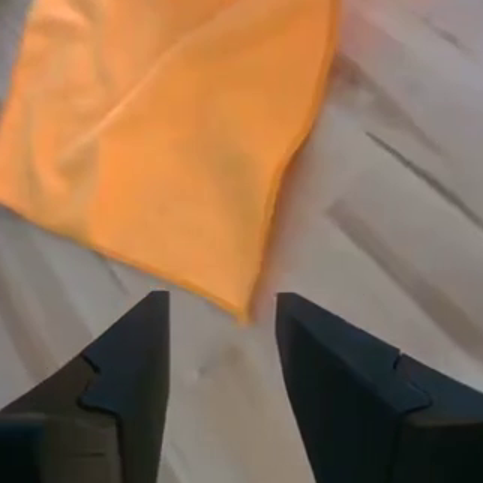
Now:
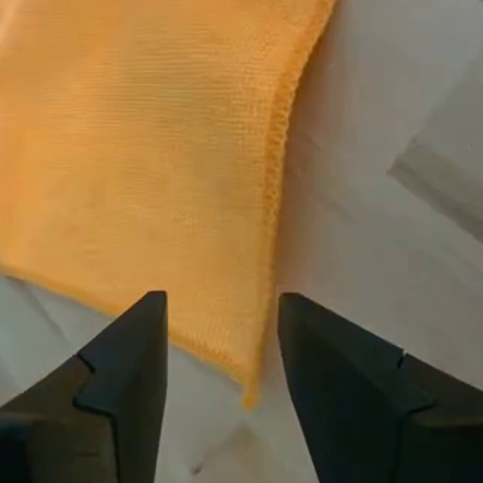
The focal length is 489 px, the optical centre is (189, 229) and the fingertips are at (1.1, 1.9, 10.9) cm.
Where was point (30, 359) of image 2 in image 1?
[101, 313]
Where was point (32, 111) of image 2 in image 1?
[130, 152]
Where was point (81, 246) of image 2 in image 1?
[151, 237]
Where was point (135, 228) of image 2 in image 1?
[185, 229]
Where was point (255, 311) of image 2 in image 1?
[250, 279]
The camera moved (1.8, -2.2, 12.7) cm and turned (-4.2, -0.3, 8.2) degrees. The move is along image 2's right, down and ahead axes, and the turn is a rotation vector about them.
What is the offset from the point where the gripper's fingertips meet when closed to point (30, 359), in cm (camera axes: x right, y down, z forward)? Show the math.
In image 1: (101, 313)
Lens distortion: small
Corrected for the turn = (101, 313) rotated by (4.2, 0.3, -8.2) degrees = (115, 288)
Disparity in x = 115 - 30 = 85 px
Pixels from centre = 115 - 189 = -74 px
Depth = (focal length * move right - pixels from centre * move ahead) / disparity = (489 * 1.8 - (-74) * 12.7) / 85 = (880.2 - (-939.8)) / 85 = 1820 / 85 = 21.4 cm
Right of the camera = (x - centre x) * depth / focal length = (30 - 189) * 21.4 / 489 = -7.0 cm
Down from the camera = (y - centre y) * depth / focal length = (359 - 229) * 21.4 / 489 = 5.7 cm
From the fingertips = (right, down, depth) - fingertips = (-7.0, 5.7, 21.4) - (1.1, 1.9, 10.9) = (-8.1, 3.8, 10.5) cm
Between the fingers? no
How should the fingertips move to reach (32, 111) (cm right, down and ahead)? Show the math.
In image 1: (130, 152)
Lens distortion: small
Corrected for the turn = (130, 152) rotated by (4.2, 0.3, -8.2) degrees = (119, 124)
Disparity in x = 119 - 32 = 87 px
Pixels from centre = 119 - 189 = -70 px
Depth = (focal length * move right - pixels from centre * move ahead) / disparity = (489 * 1.8 - (-70) * 12.7) / 87 = (880.2 - (-889)) / 87 = 1769.2 / 87 = 20.3 cm
Right of the camera = (x - centre x) * depth / focal length = (32 - 189) * 20.3 / 489 = -6.5 cm
Down from the camera = (y - centre y) * depth / focal length = (111 - 229) * 20.3 / 489 = -4.9 cm
From the fingertips = (right, down, depth) - fingertips = (-6.5, -4.9, 20.3) - (1.1, 1.9, 10.9) = (-7.6, -6.8, 9.4) cm
Between the fingers? no
